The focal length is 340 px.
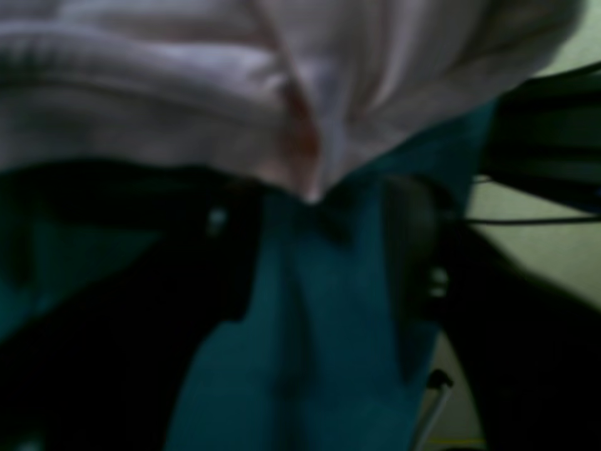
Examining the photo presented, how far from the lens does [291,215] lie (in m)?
0.141

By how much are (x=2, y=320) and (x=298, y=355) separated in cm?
12.0

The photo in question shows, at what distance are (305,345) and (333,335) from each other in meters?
0.014

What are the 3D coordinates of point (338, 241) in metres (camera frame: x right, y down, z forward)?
(0.016, 0.007, 0.145)

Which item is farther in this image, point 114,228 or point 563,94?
point 563,94

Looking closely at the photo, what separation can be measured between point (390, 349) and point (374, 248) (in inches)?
2.11

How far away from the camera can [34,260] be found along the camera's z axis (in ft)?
0.451

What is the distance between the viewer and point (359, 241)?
0.144 meters

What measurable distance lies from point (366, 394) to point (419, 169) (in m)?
0.113

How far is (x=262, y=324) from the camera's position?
0.154 metres

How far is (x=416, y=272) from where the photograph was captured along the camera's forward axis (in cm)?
8.2

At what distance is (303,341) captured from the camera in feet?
0.510

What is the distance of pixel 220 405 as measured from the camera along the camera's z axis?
16.5 cm

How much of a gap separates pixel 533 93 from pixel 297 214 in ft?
0.614

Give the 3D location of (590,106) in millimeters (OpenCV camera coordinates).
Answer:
(157, -65, 170)

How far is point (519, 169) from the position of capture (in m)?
0.220

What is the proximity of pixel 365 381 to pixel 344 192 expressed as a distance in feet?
0.310

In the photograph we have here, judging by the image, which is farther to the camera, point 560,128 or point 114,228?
point 560,128

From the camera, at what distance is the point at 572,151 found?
18.0 cm

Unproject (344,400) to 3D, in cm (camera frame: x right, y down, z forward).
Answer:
(2.2, 8.7, 16.6)
